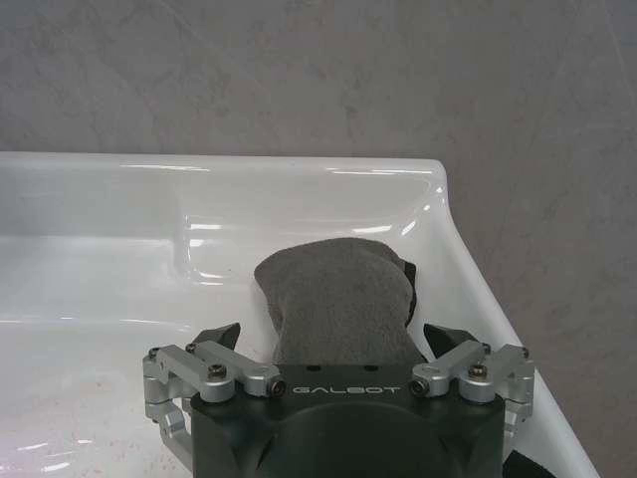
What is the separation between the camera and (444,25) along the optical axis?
10.82 inches

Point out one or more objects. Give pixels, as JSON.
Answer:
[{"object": "dark towel", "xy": [338, 298]}]

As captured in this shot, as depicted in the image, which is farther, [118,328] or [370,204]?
[370,204]

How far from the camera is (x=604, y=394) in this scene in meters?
0.51

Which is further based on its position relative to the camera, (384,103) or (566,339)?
(566,339)

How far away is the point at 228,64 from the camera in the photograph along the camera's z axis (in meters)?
0.28

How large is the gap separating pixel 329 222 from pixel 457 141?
0.13 meters

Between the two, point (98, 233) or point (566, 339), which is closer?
point (98, 233)

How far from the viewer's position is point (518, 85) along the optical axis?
0.30 metres

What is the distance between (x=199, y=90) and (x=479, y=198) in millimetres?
261

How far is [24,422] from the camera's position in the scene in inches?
9.57

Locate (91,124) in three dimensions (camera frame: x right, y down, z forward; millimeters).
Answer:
(-176, -93, 305)

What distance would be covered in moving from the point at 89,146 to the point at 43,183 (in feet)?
0.15

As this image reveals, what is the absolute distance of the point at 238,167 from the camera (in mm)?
314

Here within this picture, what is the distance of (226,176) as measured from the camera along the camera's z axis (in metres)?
0.31

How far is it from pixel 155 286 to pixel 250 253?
0.07m

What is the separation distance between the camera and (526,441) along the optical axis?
168 mm

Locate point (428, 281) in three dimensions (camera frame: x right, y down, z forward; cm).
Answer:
(8.1, 2.7, 27.2)
